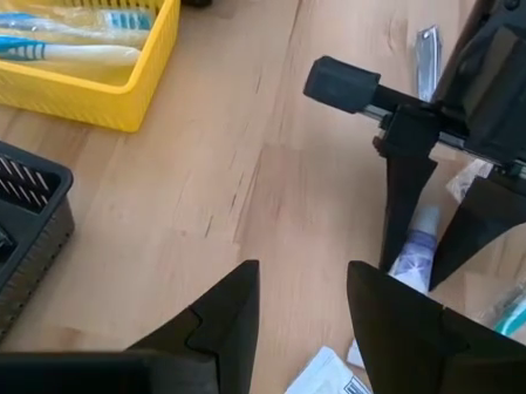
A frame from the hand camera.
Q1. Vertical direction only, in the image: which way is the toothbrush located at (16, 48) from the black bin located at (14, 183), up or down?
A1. Up

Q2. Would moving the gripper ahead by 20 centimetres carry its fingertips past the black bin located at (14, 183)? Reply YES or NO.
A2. YES

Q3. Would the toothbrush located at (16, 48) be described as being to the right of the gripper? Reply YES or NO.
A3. NO

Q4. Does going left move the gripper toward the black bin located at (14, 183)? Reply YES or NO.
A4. YES

